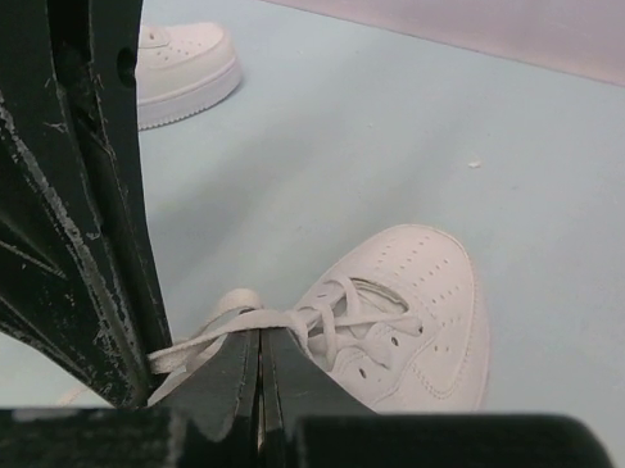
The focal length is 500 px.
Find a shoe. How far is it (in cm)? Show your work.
Location: (188, 69)
Edges: (185, 26), (190, 114)
Span in pixels = √((190 - 185)² + (114 - 26)²) = 88 px
True span ≈ 7.8 cm
Distance = focal length × true span / span in pixels = 500 × 7.8 / 88 = 44.3 cm
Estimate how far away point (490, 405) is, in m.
0.250
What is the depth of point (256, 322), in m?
0.131
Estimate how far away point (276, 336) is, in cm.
12.2
